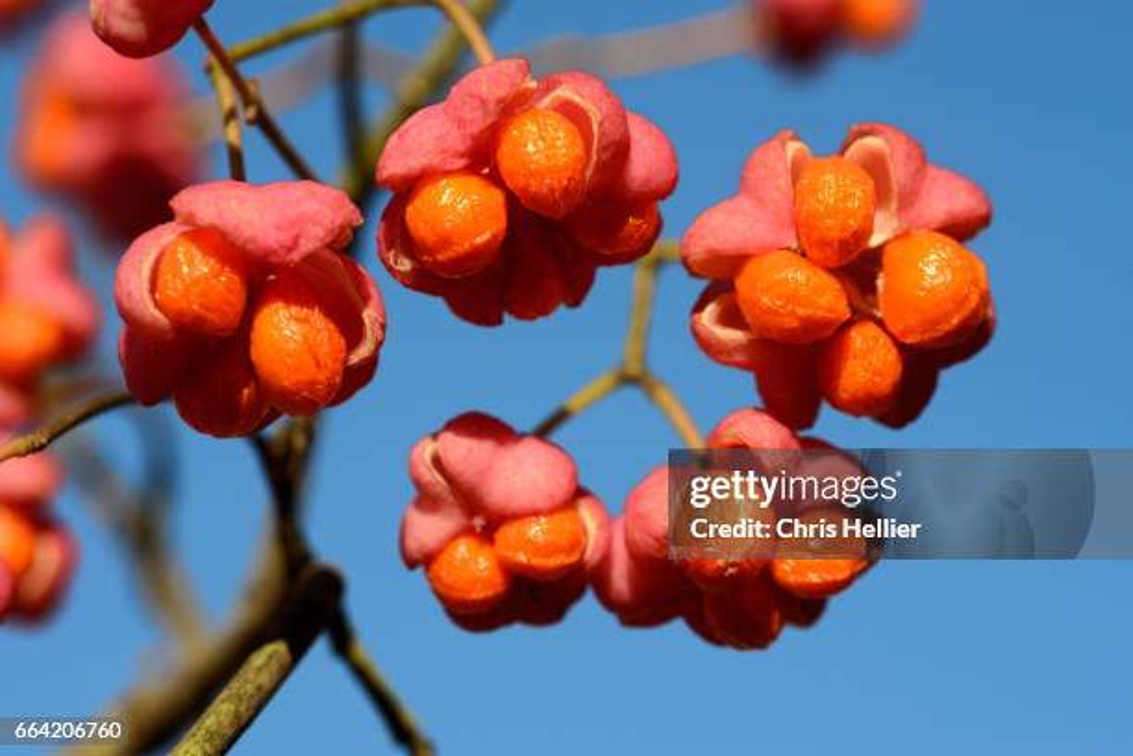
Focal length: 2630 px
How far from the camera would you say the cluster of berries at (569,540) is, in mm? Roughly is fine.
Around 135 millimeters.

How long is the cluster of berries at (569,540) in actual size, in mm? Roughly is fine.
Around 23 millimeters.

